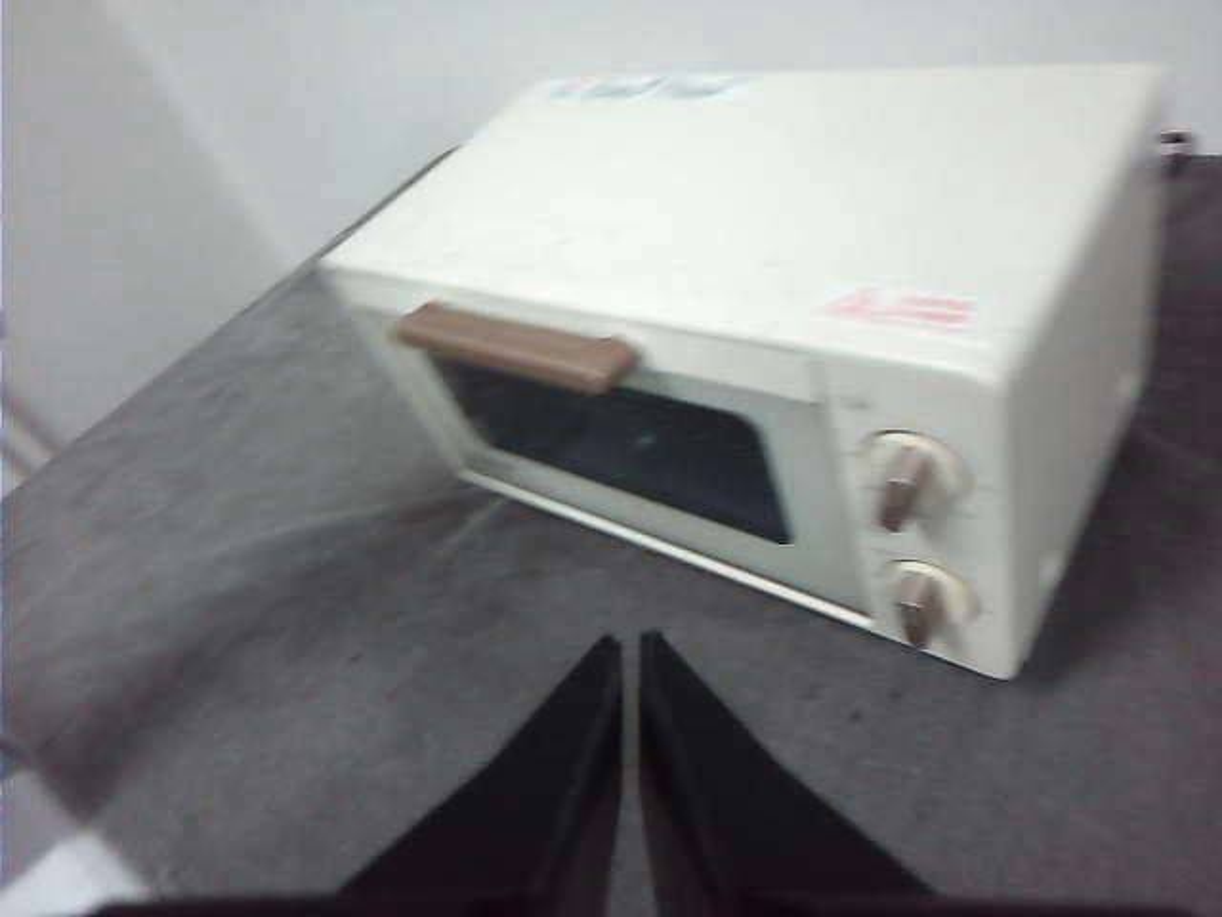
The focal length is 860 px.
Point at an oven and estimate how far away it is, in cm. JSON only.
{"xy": [804, 325], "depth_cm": 30.6}
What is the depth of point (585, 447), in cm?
48.4
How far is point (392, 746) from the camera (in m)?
0.484
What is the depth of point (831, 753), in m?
0.406
